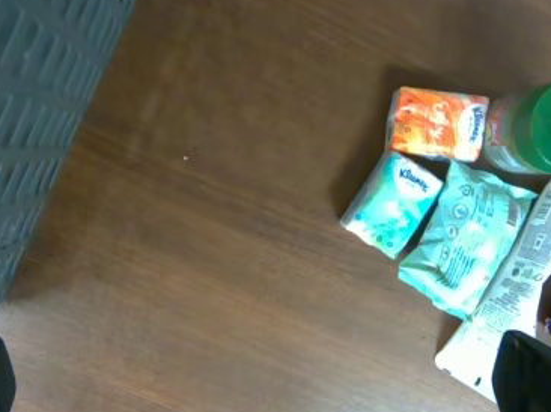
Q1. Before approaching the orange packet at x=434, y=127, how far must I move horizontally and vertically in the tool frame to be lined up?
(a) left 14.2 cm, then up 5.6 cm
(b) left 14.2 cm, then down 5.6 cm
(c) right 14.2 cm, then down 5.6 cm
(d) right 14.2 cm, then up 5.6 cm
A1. c

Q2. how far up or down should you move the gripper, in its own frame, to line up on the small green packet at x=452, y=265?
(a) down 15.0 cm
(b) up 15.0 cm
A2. a

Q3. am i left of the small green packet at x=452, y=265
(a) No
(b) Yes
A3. b

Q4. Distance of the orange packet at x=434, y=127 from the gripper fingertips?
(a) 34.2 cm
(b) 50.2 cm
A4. a

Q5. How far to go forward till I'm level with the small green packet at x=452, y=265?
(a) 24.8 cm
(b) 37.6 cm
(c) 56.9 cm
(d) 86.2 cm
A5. a

